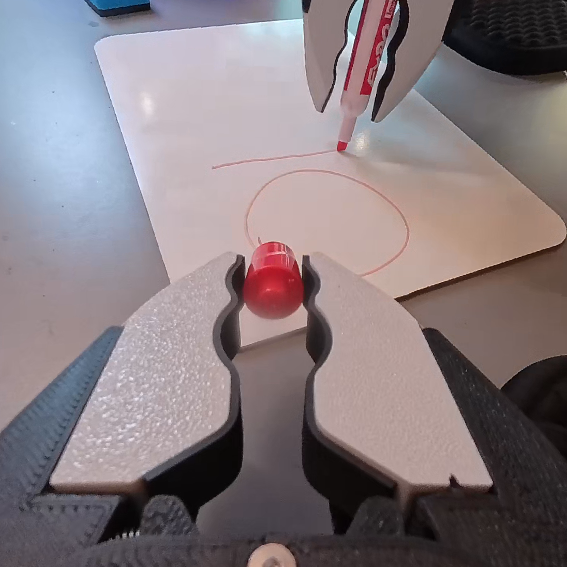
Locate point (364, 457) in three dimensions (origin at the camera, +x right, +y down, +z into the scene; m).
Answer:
(0.013, 0.028, 0.067)

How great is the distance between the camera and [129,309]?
0.627 ft

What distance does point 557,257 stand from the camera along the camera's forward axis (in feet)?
0.778

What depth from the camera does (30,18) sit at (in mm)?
368

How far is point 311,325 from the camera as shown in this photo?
10.4 cm

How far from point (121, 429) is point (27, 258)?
0.170 metres

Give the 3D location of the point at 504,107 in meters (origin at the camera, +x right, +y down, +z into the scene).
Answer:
(0.175, -0.139, 0.338)

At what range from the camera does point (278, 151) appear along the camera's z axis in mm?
274

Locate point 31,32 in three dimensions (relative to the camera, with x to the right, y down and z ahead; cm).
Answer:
(-21.6, -21.2, 35.1)

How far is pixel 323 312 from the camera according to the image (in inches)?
3.90

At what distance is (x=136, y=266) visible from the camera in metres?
0.206

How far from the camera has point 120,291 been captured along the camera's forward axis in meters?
0.196

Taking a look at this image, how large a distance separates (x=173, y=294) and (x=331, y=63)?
0.196 meters

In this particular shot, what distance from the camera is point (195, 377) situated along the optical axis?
0.264ft
